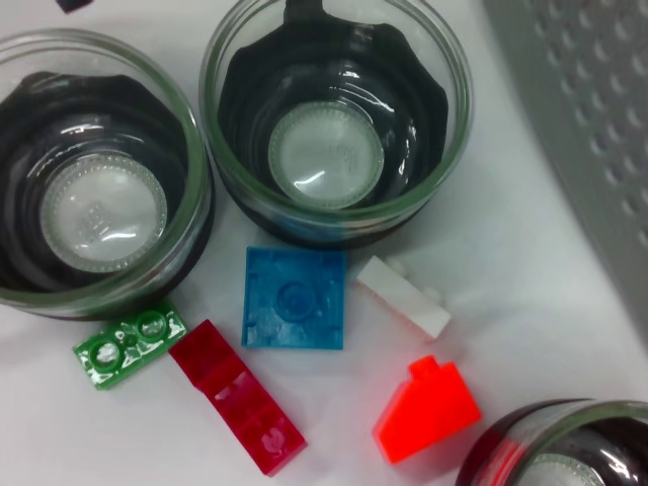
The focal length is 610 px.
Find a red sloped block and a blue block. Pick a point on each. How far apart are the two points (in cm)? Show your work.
Red sloped block: pixel (430, 407), depth: about 18.9 cm
Blue block: pixel (294, 286), depth: about 19.4 cm
Gap across the image: about 5.6 cm
Depth gap = 19.4 - 18.9 = 0.5 cm
Straight-line distance = sqrt(gap across the image^2 + depth gap^2) = sqrt(5.6^2 + 0.5^2) = 5.6 cm
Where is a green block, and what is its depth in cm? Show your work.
Position in the image: (134, 341)
Edges: (119, 322), (145, 364)
Span in pixels = sqrt((145 - 119)^2 + (364 - 322)^2) = 49 px
True span: about 1.5 cm
Distance = focal length * true span / span in pixels = 610 * 1.5 / 49 = 18.7 cm
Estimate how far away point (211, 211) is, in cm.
19.5
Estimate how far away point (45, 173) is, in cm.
19.9
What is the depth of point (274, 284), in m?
0.194
